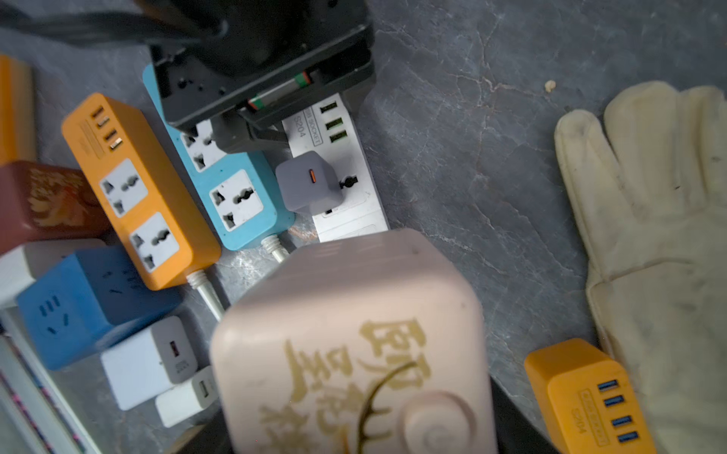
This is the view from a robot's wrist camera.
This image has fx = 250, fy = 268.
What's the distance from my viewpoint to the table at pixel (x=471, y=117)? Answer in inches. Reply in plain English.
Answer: The camera is separated from the table at pixel (x=471, y=117) by 7.8 inches.
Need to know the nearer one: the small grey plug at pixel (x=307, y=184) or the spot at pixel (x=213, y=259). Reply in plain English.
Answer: From the camera's viewpoint, the closer of the small grey plug at pixel (x=307, y=184) and the spot at pixel (x=213, y=259) is the small grey plug at pixel (x=307, y=184).
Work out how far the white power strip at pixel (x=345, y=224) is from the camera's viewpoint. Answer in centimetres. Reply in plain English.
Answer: From where the picture was taken, the white power strip at pixel (x=345, y=224) is about 18.3 centimetres away.
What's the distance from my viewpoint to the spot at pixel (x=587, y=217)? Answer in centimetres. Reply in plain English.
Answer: From the viewpoint of this photo, the spot at pixel (x=587, y=217) is 18.1 centimetres away.
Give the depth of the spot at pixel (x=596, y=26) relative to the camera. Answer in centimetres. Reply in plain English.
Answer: Looking through the camera, the spot at pixel (x=596, y=26) is about 19.0 centimetres away.
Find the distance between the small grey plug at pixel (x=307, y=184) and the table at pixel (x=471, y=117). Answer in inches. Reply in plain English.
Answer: The segment joining the small grey plug at pixel (x=307, y=184) and the table at pixel (x=471, y=117) has a length of 5.5 inches.
